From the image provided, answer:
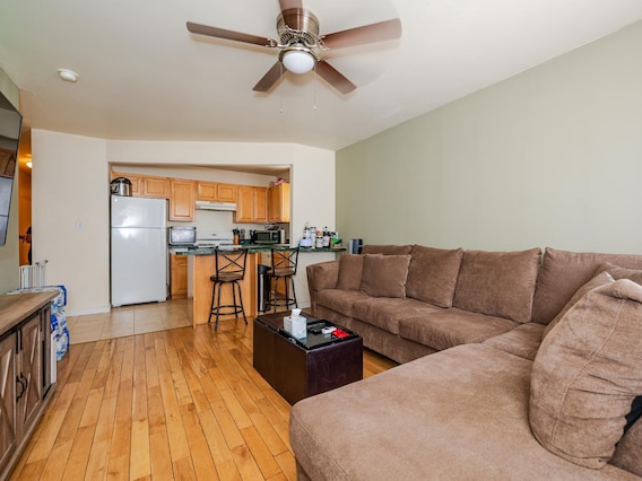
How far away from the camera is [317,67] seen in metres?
2.03

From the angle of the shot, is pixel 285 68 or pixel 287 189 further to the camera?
pixel 287 189

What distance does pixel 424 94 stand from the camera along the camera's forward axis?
2.82 metres

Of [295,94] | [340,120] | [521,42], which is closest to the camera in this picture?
[521,42]

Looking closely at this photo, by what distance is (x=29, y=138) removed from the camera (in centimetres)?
404

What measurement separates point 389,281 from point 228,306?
80.6 inches

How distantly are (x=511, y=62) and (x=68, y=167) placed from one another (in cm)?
509

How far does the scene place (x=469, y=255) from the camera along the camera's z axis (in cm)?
258

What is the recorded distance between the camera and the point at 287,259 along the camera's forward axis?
4155 mm

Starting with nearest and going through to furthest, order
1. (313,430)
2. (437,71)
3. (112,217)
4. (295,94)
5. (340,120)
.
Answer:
(313,430)
(437,71)
(295,94)
(340,120)
(112,217)

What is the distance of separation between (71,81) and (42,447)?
9.08 feet

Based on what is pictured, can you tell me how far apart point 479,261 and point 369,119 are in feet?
6.65

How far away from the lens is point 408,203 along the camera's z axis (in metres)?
3.49

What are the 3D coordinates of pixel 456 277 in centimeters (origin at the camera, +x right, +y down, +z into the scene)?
(120, 33, 259)

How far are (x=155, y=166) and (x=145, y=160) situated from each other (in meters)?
0.65

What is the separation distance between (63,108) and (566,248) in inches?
193

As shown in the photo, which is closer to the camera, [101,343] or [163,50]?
[163,50]

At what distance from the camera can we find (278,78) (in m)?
2.25

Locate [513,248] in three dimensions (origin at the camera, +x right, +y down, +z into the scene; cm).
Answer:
(167, 8, 252)

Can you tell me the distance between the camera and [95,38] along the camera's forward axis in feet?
6.79

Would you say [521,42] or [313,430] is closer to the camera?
[313,430]

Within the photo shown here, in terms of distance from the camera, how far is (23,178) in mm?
5623

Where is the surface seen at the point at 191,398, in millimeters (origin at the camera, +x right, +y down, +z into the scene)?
(-887, 1086, 2064)
